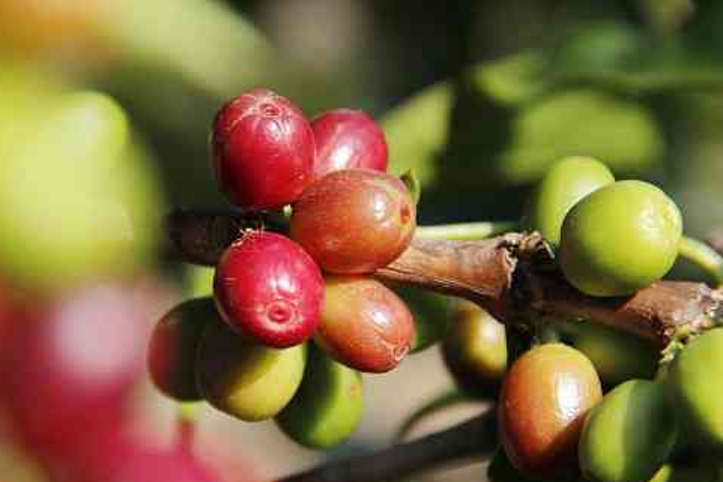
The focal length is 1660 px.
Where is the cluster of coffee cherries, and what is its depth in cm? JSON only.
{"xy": [296, 275], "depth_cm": 18.0}
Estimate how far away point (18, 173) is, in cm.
10.5
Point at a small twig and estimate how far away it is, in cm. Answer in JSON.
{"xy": [373, 470], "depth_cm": 23.6}
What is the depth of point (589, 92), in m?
0.264
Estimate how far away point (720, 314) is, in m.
0.195
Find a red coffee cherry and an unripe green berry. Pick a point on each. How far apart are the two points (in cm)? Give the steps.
Red coffee cherry: at (547, 409), depth ≈ 19.0 cm
Unripe green berry: at (620, 239), depth ≈ 18.5 cm
Difference in the image plane ≈ 2.1 cm
Depth difference = 19.0 - 18.5 = 0.5 cm
Straight-line distance = √(difference in the image plane² + depth difference²) = √(2.1² + 0.5²) = 2.2 cm
